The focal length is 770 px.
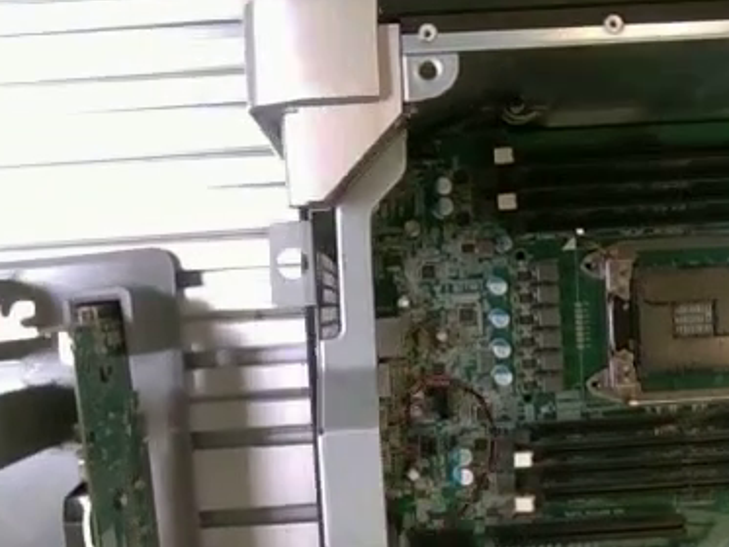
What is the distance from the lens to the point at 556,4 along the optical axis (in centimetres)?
21.3

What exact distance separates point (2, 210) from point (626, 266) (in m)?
0.300

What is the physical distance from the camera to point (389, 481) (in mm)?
355

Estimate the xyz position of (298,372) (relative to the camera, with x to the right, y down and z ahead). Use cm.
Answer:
(-3.2, 4.9, 37.4)

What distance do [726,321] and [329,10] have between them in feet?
0.812

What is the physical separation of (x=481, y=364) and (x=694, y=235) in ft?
0.382

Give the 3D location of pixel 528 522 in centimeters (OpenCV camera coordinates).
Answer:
(7.8, 11.8, 35.3)

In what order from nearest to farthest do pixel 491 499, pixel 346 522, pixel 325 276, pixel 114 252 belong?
pixel 346 522 < pixel 325 276 < pixel 491 499 < pixel 114 252

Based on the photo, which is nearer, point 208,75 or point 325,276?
point 325,276

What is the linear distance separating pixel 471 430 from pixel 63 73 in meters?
0.262

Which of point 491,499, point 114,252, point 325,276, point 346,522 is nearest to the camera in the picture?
point 346,522

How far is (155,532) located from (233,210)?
0.159 metres

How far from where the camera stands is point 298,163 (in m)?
0.216

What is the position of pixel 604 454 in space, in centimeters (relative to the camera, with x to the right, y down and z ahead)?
(11.3, 8.5, 35.4)

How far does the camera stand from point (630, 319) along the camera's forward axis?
357 millimetres

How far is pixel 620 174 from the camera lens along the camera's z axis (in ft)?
1.175

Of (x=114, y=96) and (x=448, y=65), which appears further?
(x=114, y=96)

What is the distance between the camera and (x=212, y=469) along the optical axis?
1.227 ft

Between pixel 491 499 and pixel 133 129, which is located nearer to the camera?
pixel 491 499

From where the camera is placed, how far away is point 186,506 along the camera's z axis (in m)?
0.373

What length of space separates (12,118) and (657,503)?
36.2 centimetres

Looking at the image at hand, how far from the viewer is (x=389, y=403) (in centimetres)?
35.1

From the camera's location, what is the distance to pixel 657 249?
1.172ft
